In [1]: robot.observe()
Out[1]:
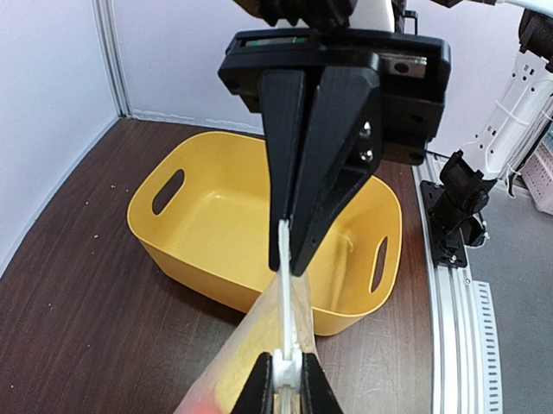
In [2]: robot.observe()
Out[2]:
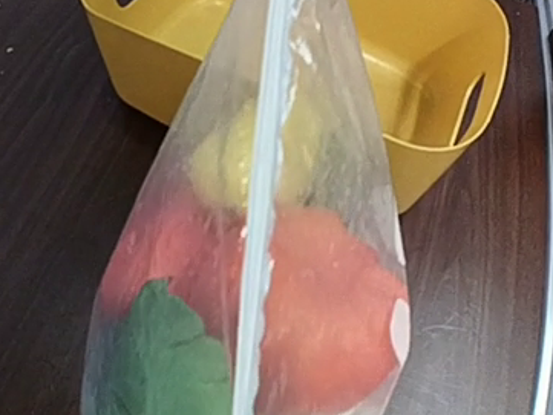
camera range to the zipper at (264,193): 10.2 cm.
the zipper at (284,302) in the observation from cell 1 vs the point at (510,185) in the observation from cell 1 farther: The point at (510,185) in the observation from cell 1.
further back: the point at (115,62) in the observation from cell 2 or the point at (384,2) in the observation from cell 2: The point at (384,2) in the observation from cell 2.
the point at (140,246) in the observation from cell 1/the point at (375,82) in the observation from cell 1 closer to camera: The point at (375,82) in the observation from cell 1.
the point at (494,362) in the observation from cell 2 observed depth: 35.3 cm.
